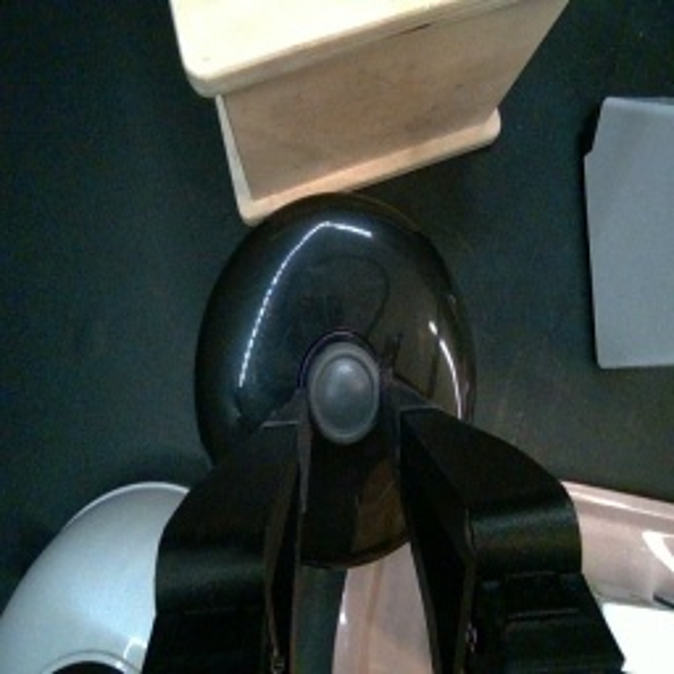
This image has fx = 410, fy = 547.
> Between the surface at column 496, row 577 and the surface at column 182, row 622, what's the distance? (in inches) Digits only.
2.1
> The surface at column 167, row 575 is how far from the camera? (in inches) Digits only.
2.7
> For this image, determine the depth of the surface at column 182, row 622. (in inches) Digits only.
2.7
> How far away from the viewer does the surface at column 496, row 577 sit? (in inches) Digits only.
2.8
